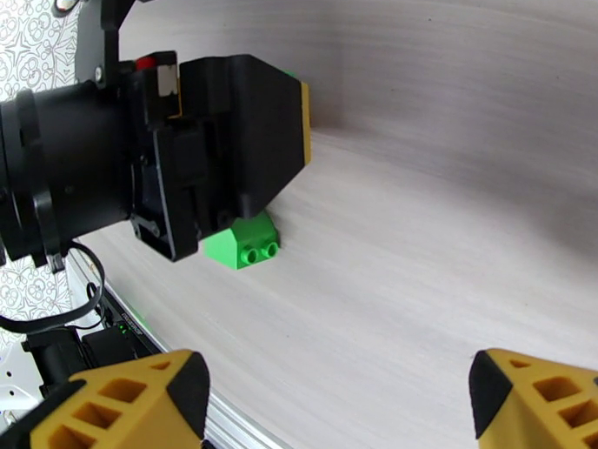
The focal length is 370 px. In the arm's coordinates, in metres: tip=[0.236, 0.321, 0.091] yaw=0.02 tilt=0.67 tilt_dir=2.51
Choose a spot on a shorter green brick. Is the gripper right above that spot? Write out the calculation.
Shorter green brick: pixel (249, 243)
Spot straight below the gripper: (445, 288)
Error right in the image ≈ -0.098 m
Error up in the image ≈ 0.014 m
Image right, in the arm's axes = (cos(yaw), sin(yaw)) = (cos(0.02), sin(0.02)) = (1.000, 0.020)
Image up, in the arm's axes = (-sin(yaw), cos(yaw)) = (-0.020, 1.000)
Move = error right · image right + error up · image up = -0.098 · (1.000, 0.020) + 0.014 · (-0.020, 1.000) = (-0.098, 0.012) m
Goal = tip + move = (0.236, 0.321) + (-0.098, 0.012) = (0.138, 0.333) m
Distance to move = √((-0.098)² + 0.012²) = 0.099 m
Lined up (within 0.02 m)? 0.099 ≥ 0.02, so no
